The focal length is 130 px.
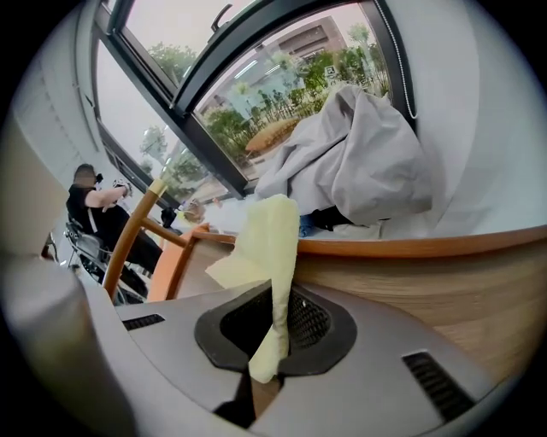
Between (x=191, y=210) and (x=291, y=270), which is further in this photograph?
(x=191, y=210)

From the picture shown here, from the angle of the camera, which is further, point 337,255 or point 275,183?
point 275,183

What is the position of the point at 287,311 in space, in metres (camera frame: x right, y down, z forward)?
(0.007, 0.078, 0.092)

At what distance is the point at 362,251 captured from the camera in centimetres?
7.7

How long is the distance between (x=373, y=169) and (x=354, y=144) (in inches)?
2.13

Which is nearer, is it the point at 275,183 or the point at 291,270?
the point at 291,270

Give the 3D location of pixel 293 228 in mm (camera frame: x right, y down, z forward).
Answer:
(11, 8, 93)

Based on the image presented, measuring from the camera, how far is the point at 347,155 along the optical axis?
0.649 ft

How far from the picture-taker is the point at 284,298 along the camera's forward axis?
90 mm

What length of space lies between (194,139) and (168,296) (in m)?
0.739

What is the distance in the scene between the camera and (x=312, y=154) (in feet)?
1.058

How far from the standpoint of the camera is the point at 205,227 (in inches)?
24.80

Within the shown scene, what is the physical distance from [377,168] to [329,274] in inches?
7.74

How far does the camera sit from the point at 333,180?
0.858 ft

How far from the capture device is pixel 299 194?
34.6 centimetres

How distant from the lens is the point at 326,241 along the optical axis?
0.312 ft

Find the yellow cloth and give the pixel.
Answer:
[268,247]

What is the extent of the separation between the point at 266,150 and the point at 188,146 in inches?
25.91
